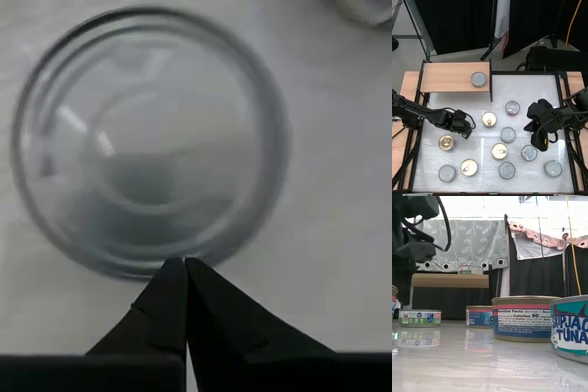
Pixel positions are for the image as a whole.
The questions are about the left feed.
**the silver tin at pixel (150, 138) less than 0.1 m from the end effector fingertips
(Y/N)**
Y.

